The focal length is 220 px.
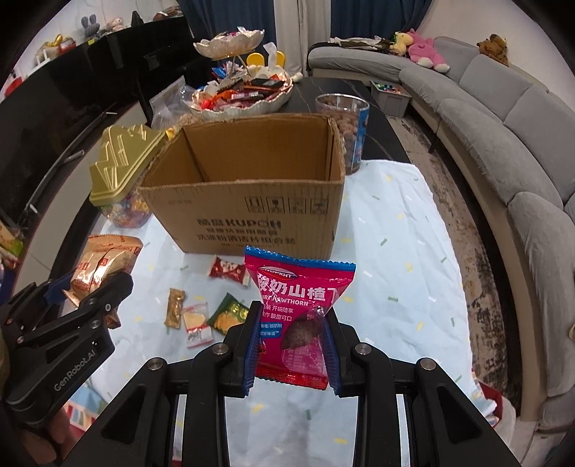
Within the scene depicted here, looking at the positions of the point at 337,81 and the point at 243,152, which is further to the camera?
the point at 337,81

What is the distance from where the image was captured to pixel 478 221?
81.1 cm

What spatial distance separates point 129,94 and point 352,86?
1644mm

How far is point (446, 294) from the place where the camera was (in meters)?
0.269

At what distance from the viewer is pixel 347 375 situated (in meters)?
0.065

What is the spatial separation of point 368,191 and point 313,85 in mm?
660

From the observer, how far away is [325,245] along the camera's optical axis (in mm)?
277

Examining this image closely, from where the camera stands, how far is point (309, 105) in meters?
0.611

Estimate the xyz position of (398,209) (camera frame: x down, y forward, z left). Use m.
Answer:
(-0.067, 0.358, -0.191)

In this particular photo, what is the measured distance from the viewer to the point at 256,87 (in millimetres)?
430

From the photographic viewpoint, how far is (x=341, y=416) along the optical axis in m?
0.203

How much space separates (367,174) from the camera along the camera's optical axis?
0.406 meters

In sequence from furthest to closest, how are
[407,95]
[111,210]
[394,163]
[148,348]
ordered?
[407,95], [394,163], [111,210], [148,348]

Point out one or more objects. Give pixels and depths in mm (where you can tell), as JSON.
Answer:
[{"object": "gold bar", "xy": [175, 307], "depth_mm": 281}, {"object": "green cracker pack", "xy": [228, 314], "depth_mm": 271}, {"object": "grey curved sofa", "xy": [503, 108]}, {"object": "pale blue speckled cloth", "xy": [395, 252], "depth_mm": 316}, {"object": "pink hawthorn packet", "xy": [298, 309], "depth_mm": 106}, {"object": "red wrapper", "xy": [228, 269], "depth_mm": 298}]

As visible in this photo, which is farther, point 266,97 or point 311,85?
point 311,85

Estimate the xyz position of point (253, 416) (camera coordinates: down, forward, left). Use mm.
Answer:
(205, 208, 46)

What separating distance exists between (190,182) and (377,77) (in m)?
1.810

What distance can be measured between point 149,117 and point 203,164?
1.611 meters
